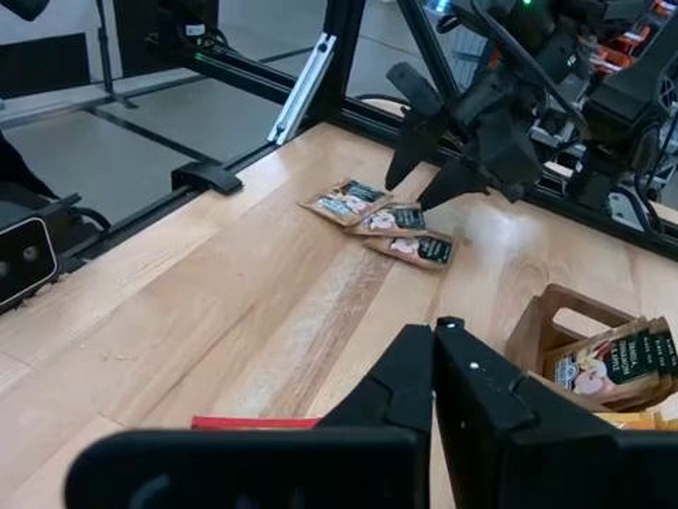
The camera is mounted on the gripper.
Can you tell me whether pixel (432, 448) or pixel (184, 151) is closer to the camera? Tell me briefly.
I'd say pixel (432, 448).
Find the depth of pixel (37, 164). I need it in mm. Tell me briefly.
I'd estimate 1868 millimeters.
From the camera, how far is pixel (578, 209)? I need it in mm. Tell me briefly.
It's about 541 millimeters away.
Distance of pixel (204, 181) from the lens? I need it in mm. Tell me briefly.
About 438 millimeters.
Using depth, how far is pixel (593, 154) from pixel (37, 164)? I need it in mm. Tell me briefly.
My estimate is 1990 millimeters.
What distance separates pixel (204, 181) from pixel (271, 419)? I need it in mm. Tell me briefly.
It comes to 251 millimeters.
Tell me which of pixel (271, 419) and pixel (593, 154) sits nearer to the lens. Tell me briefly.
I'd say pixel (271, 419).
